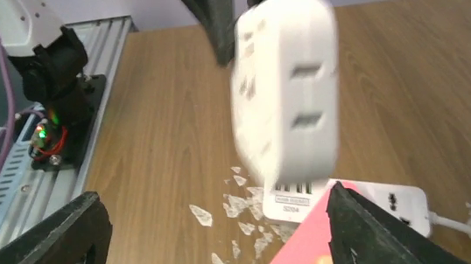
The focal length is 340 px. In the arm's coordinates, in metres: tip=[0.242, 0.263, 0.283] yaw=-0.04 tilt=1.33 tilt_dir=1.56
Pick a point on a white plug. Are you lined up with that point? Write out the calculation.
White plug: pixel (283, 84)
Where the gripper would land if lowered vertically: below the image
Gap right in the image: about 0.020 m
Gap up in the image: about 0.018 m
Image right, in the arm's axes = (cos(yaw), sin(yaw)) = (cos(-0.04), sin(-0.04)) = (0.999, -0.040)
Image up, in the arm's axes = (-sin(yaw), cos(yaw)) = (0.040, 0.999)
Move = gap right * image right + gap up * image up = 0.020 * (0.999, -0.040) + 0.018 * (0.040, 0.999) = (0.021, 0.017) m
Target = tip + move = (0.242, 0.263) + (0.021, 0.017) = (0.263, 0.280) m
Length of the move = sqrt(0.021^2 + 0.017^2) = 0.027 m
Lined up (within 0.02 m)? 0.027 >= 0.02, so no
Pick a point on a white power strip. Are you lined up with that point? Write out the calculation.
White power strip: pixel (287, 204)
Where the gripper would land if lowered vertically: below the image
Gap right in the image: about 0.047 m
Gap up in the image: about 0.143 m
Image right, in the arm's axes = (cos(yaw), sin(yaw)) = (cos(-0.04), sin(-0.04)) = (0.999, -0.040)
Image up, in the arm's axes = (-sin(yaw), cos(yaw)) = (0.040, 0.999)
Move = gap right * image right + gap up * image up = 0.047 * (0.999, -0.040) + 0.143 * (0.040, 0.999) = (0.053, 0.141) m
Target = tip + move = (0.242, 0.263) + (0.053, 0.141) = (0.295, 0.404) m
Length of the move = sqrt(0.053^2 + 0.141^2) = 0.151 m
Lined up (within 0.02 m)? 0.151 >= 0.02, so no
